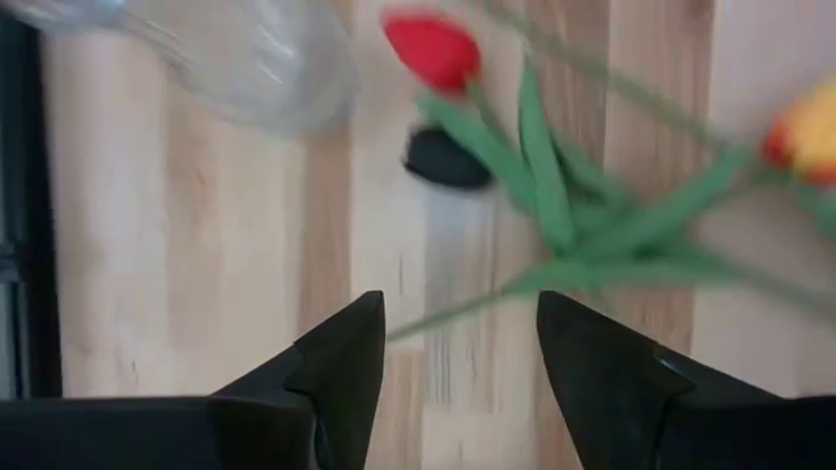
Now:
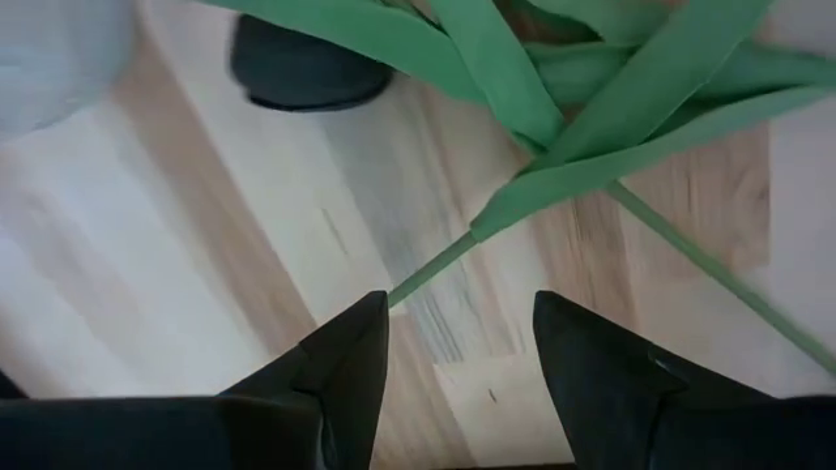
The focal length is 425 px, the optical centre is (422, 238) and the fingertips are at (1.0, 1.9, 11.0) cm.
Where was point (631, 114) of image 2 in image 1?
[625, 246]
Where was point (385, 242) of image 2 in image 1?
[432, 294]
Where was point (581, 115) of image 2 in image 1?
[593, 239]
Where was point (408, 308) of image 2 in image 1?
[425, 344]
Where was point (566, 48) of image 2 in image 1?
[588, 202]
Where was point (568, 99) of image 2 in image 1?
[587, 228]
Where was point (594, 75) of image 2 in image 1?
[602, 221]
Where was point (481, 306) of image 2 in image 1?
[480, 364]
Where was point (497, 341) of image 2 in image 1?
[481, 398]
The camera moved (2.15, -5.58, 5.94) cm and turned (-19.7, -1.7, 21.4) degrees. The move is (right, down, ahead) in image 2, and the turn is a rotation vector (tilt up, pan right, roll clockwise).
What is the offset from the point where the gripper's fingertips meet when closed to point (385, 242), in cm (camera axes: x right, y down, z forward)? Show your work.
In image 1: (432, 294)
Lens distortion: small
Without the rotation = (432, 294) rotated by (19.7, 1.7, -21.4) degrees = (437, 139)
Shift in y = 139 - 242 = -103 px
Pixels from centre = 139 - 238 = -99 px
Depth = (focal length × move down - pixels from centre × move ahead) / shift = (425 × (-5.58) - (-99) × 5.94) / (-103) = (-2371.5 - (-588.06)) / (-103) = -1783.44 / (-103) = 17.3 cm
Right of the camera = (x - centre x) × depth / focal length = (385 - 422) × 17.3 / 425 = -1.5 cm
Down from the camera = (y - centre y) × depth / focal length = (242 - 238) × 17.3 / 425 = 0.2 cm
From the fingertips = (right, down, depth) - fingertips = (-1.5, 0.2, 17.3) - (1.0, 1.9, 11.0) = (-2.5, -1.7, 6.3) cm
Is that point where the fingertips would close? no
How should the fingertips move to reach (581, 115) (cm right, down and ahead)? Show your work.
In image 1: (593, 239)
Lens distortion: small
Without the rotation = (593, 239) rotated by (19.7, 1.7, -21.4) degrees = (582, 15)
Shift in y = 15 - 115 = -100 px
Pixels from centre = 15 - 238 = -223 px
Depth = (focal length × move down - pixels from centre × move ahead) / shift = (425 × (-5.58) - (-223) × 5.94) / (-100) = (-2371.5 - (-1324.62)) / (-100) = -1046.88 / (-100) = 10.5 cm
Right of the camera = (x - centre x) × depth / focal length = (581 - 422) × 10.5 / 425 = 3.9 cm
Down from the camera = (y - centre y) × depth / focal length = (115 - 238) × 10.5 / 425 = -3.0 cm
From the fingertips = (right, down, depth) - fingertips = (3.9, -3.0, 10.5) - (1.0, 1.9, 11.0) = (2.9, -4.9, -0.5) cm
Is that point where the fingertips would close? no
